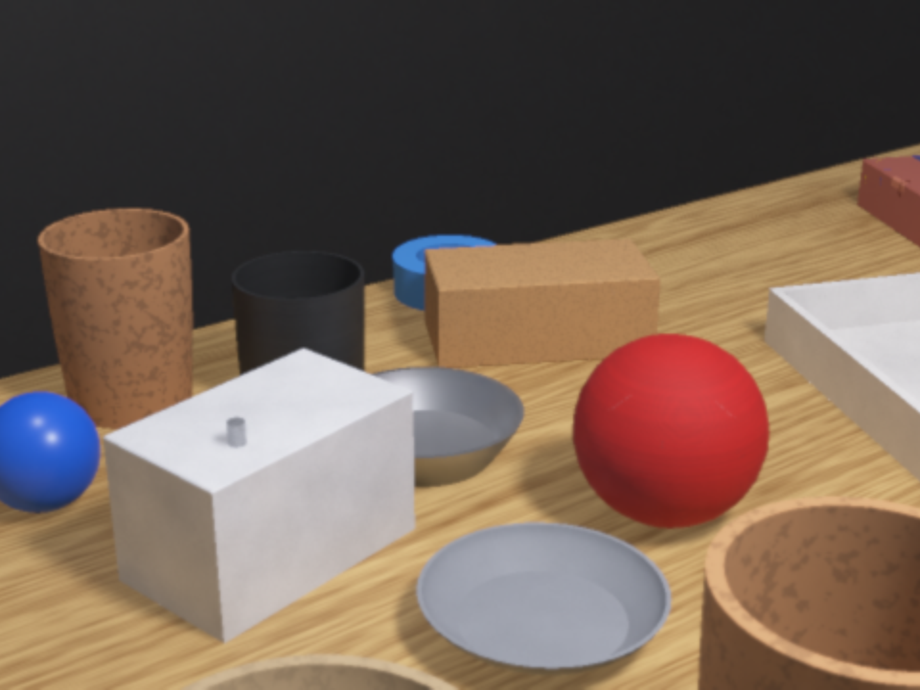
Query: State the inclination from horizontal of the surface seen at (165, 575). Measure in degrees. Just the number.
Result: 90
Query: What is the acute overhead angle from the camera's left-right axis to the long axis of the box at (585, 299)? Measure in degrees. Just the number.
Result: 8
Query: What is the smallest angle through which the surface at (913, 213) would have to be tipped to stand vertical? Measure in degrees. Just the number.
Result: 0
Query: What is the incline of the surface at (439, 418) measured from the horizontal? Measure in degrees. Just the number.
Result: 2
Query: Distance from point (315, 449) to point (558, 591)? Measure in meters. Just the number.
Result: 0.09
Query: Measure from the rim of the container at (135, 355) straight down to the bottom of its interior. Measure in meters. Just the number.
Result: 0.07
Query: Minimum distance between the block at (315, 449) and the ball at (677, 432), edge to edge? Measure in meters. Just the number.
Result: 0.06
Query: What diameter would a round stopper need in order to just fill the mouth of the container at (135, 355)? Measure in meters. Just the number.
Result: 0.05
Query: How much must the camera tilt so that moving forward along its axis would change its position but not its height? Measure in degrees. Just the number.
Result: 24
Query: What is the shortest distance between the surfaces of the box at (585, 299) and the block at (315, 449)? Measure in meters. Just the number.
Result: 0.11
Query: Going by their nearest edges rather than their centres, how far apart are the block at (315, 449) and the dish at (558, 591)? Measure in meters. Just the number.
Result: 0.03
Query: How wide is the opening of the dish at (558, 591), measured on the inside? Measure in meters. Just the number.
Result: 0.07
